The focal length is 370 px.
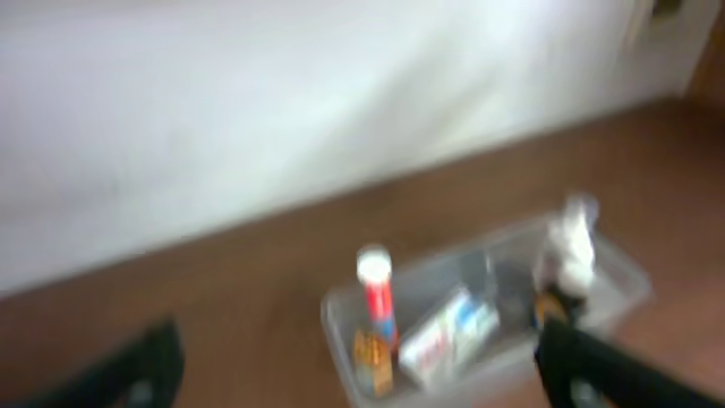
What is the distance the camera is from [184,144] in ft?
1.835

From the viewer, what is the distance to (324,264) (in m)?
0.551

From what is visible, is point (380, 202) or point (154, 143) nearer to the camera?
point (154, 143)

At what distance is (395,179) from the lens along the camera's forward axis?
704mm

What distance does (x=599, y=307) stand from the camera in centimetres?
38.9

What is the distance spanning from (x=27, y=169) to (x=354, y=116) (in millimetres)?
478

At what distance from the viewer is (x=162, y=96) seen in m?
0.512

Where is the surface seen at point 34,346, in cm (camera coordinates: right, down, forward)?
(-44.8, 19.2, 49.5)

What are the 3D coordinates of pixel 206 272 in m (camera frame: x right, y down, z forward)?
(-0.244, 0.105, 0.568)

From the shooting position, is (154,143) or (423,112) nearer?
(154,143)

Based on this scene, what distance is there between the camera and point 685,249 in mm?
501

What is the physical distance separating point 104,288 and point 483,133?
0.728 metres

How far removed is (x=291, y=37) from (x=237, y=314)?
1.296 ft

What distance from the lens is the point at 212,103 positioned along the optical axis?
54.0 cm

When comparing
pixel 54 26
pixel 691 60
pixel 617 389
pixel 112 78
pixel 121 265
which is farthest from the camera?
pixel 691 60

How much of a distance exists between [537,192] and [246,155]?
0.495m

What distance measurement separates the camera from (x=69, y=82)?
46.5cm

